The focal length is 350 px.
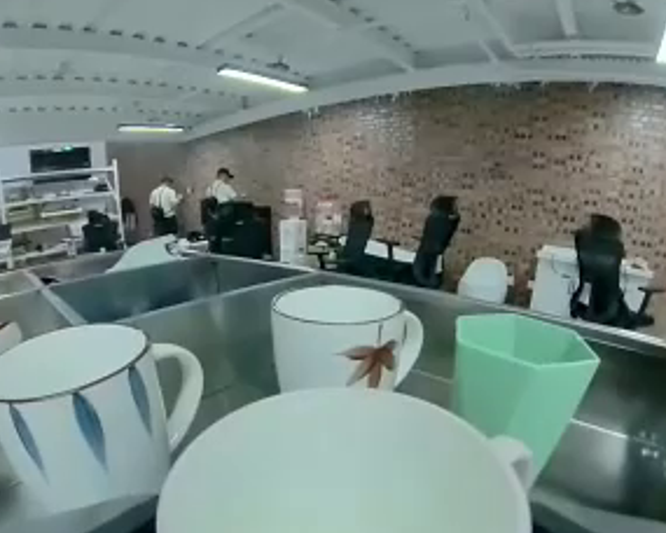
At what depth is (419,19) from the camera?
3.081 m

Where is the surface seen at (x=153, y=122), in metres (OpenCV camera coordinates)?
(-2.937, -2.451, 5.468)

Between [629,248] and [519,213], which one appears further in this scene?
[519,213]

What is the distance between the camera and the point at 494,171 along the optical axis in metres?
3.576

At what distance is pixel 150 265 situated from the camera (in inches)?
17.20

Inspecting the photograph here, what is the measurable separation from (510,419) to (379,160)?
4.519 meters

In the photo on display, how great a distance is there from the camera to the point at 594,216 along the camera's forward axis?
2236mm

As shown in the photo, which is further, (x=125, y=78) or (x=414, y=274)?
(x=125, y=78)

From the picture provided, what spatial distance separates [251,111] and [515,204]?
13.351 feet

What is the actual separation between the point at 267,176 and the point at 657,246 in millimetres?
5205

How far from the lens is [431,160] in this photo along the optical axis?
3993 mm

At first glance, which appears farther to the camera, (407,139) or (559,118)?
(407,139)

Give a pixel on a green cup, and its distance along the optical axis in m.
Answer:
(522, 391), 0.136 m

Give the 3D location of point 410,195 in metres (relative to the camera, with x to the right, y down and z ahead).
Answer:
(0.917, -0.872, 4.224)

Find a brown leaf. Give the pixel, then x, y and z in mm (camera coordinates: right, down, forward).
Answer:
[375, 363], at (21, 49, 173)

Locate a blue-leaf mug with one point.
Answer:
(87, 405)

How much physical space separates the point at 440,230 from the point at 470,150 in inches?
54.51

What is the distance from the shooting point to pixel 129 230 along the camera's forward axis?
5726mm

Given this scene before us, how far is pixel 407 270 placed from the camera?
3.110 m

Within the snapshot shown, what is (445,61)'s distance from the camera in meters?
3.680
